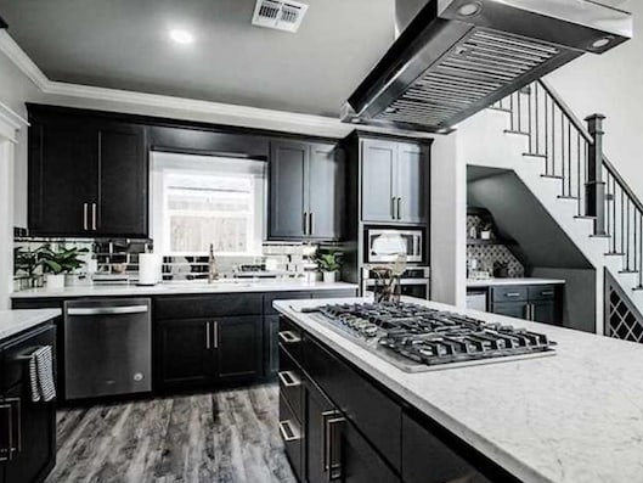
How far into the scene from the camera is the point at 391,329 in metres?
1.48

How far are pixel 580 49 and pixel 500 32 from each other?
0.99 feet

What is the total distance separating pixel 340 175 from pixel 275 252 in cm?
111

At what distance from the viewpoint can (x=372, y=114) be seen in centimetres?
182

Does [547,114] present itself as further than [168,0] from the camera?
Yes

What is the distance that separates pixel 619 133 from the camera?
18.5ft

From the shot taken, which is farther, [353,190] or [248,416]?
[353,190]

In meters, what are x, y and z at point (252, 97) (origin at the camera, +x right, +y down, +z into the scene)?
(-0.68, -1.41, 4.01)

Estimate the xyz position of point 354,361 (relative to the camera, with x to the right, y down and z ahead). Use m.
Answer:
(0.10, 0.37, 1.26)

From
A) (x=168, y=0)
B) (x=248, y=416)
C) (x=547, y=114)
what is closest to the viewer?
(x=168, y=0)

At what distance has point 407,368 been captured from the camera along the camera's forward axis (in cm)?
107

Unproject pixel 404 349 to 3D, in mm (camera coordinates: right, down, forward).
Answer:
(244, 318, 1188)

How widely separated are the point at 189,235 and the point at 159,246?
0.30 meters

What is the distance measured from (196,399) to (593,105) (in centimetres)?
617

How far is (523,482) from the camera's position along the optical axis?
24.3 inches

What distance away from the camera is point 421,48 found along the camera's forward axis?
1.24 metres

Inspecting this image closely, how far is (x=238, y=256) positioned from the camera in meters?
4.37

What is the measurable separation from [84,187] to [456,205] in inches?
135

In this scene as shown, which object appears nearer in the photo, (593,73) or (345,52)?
(345,52)

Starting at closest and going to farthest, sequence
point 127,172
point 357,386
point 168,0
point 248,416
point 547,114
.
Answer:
point 357,386 → point 168,0 → point 248,416 → point 127,172 → point 547,114

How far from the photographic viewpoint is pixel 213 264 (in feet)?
13.9

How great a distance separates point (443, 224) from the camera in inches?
164

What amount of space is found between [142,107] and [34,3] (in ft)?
4.84
